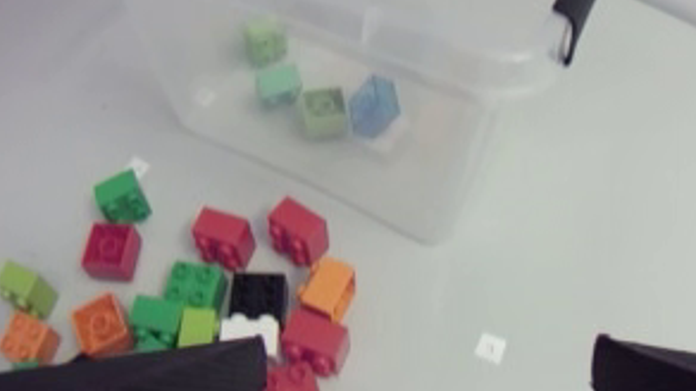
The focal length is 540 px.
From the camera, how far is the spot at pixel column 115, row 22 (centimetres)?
Depth: 50.9 centimetres.
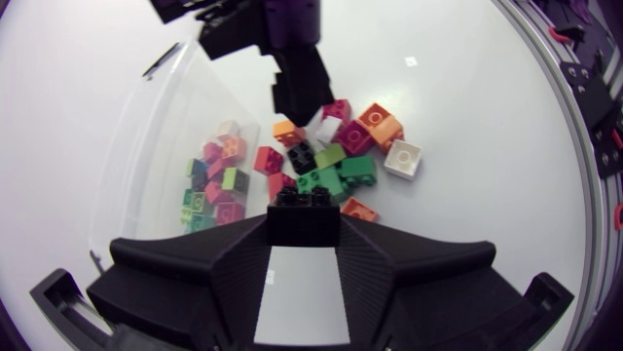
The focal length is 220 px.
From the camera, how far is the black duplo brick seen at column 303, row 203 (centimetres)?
Depth: 10.0 centimetres.
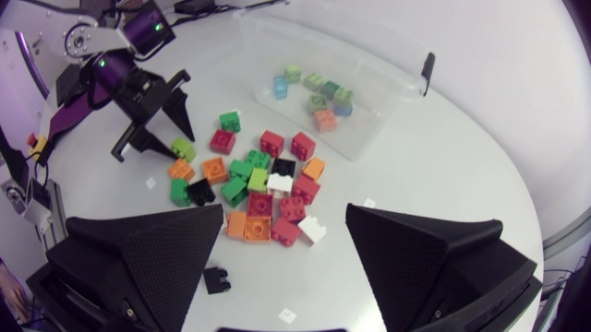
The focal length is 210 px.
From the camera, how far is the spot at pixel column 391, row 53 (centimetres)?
Depth: 30.2 centimetres.
